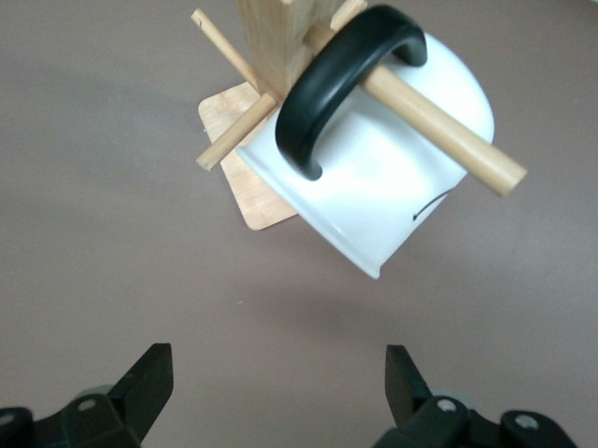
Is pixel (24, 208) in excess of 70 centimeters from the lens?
nope
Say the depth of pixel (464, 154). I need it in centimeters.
Roughly 10.2 centimeters from the viewpoint.
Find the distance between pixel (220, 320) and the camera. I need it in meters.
Looks like 0.439 meters.
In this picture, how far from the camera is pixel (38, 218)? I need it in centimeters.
Pixel (38, 218) sits about 42.3 centimeters away.
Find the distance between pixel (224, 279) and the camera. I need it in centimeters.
That's 43.6 centimeters.
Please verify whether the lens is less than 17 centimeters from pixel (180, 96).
nope
